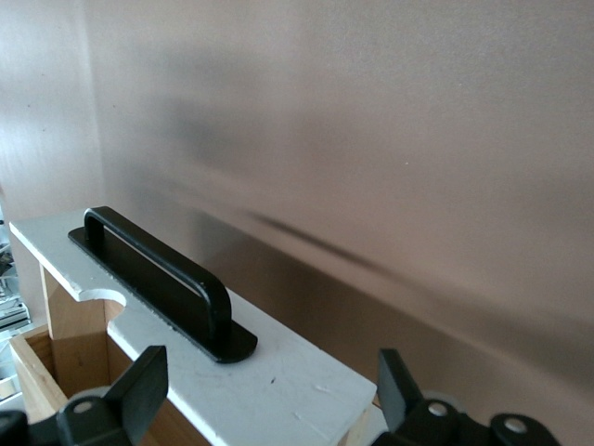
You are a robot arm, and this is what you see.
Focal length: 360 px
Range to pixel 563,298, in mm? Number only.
223

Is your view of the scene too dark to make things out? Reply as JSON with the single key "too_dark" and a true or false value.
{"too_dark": false}

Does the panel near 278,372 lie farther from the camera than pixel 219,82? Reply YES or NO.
NO

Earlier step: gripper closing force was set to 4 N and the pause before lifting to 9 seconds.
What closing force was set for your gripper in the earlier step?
4 N

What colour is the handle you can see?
Black

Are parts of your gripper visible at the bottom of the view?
Yes, parts of my gripper show at the bottom of the view.

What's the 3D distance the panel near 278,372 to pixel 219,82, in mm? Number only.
301

